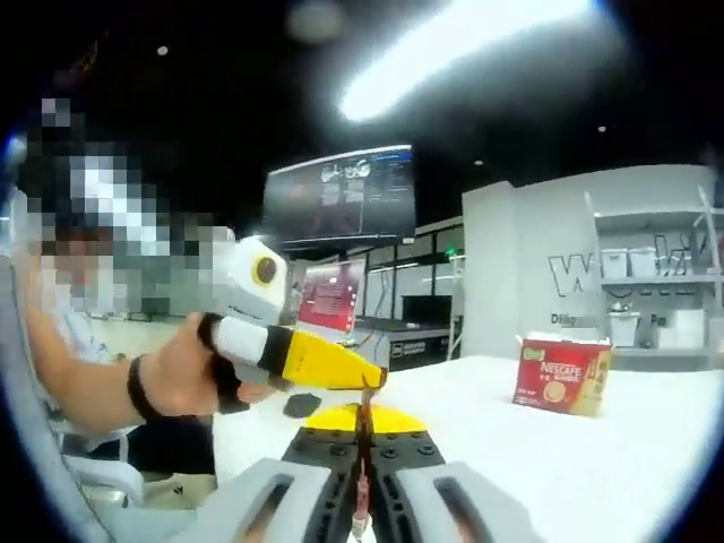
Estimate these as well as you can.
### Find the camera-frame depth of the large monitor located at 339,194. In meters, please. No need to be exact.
0.8

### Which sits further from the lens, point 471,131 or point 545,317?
point 545,317

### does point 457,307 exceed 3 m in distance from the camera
no

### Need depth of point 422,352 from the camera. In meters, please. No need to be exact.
2.5

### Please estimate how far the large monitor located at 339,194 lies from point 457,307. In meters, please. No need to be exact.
2.2

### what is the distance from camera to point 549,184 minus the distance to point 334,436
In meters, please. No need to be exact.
1.9

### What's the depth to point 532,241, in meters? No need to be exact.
2.2

